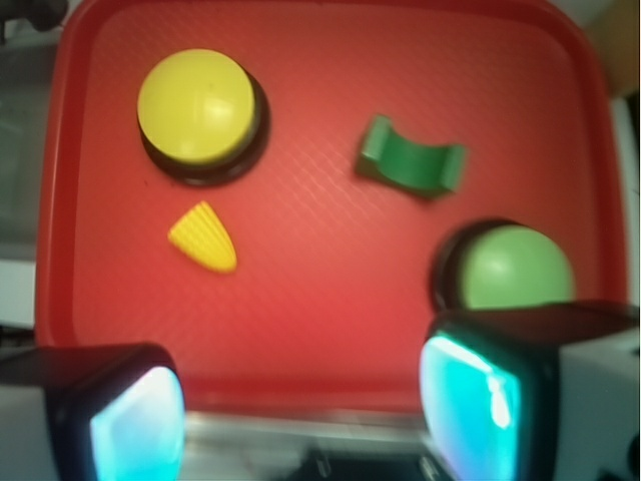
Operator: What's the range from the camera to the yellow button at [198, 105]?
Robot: 18.8 cm
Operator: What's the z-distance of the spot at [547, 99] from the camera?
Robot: 23.1 cm
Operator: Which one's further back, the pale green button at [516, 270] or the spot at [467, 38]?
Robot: the spot at [467, 38]
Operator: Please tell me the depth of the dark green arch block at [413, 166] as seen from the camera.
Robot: 20.7 cm
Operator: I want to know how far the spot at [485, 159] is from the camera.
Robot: 22.5 cm
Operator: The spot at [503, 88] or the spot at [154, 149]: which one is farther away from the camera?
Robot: the spot at [503, 88]
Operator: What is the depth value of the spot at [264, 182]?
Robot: 21.9 cm
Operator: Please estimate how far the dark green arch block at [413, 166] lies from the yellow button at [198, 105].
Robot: 13.5 cm
